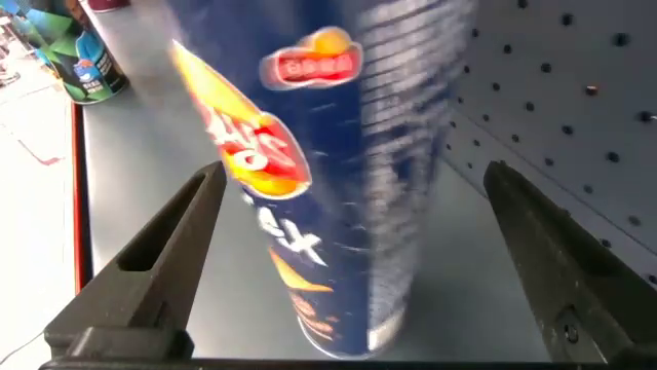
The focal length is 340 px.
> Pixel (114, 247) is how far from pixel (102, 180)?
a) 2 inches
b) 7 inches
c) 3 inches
c) 3 inches
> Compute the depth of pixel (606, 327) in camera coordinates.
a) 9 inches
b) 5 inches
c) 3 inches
c) 3 inches
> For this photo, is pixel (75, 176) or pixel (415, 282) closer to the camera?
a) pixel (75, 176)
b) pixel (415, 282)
b) pixel (415, 282)
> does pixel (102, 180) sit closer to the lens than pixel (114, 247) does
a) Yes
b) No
b) No
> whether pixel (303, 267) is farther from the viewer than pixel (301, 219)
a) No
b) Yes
b) Yes
